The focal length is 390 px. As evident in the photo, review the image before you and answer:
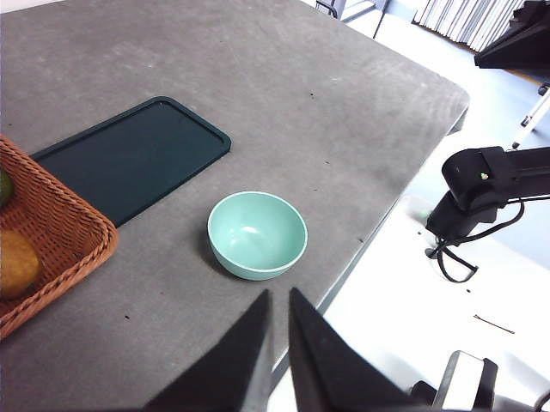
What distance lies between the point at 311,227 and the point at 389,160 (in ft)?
0.783

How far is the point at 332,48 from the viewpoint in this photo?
37.25 inches

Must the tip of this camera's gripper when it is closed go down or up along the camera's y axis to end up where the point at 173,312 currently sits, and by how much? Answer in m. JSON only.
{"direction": "down", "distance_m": 0.087}

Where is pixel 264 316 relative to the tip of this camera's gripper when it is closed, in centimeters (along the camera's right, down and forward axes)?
(-0.5, -0.1, -2.2)

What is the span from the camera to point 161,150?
585mm

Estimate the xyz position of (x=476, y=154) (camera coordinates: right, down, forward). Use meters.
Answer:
(0.258, -0.070, 0.518)

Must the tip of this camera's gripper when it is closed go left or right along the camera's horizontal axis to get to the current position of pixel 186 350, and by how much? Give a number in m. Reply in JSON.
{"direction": "left", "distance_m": 0.100}

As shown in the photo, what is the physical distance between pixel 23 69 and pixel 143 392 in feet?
1.853

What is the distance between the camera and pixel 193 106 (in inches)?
26.73

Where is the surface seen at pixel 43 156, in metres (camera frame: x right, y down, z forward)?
(-0.320, -0.067, 0.527)

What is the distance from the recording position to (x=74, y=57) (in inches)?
27.44

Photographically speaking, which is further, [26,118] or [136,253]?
[26,118]

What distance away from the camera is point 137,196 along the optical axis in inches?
20.50

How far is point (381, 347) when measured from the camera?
463mm

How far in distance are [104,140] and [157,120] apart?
0.091m

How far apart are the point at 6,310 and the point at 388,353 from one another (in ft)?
1.340

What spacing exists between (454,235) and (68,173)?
546 millimetres

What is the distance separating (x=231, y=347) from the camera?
86 millimetres

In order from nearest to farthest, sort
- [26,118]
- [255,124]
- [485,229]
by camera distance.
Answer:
[26,118]
[485,229]
[255,124]

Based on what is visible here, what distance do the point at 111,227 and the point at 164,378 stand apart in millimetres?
163

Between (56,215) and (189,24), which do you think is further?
(189,24)

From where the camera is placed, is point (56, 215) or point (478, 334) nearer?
point (56, 215)

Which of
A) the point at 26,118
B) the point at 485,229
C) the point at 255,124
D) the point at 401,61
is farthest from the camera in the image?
the point at 401,61

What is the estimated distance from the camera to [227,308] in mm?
449

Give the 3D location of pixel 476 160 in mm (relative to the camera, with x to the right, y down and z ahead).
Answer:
(256, -61, 515)

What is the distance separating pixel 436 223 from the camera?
0.588 m

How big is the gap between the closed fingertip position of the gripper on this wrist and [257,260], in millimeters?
381
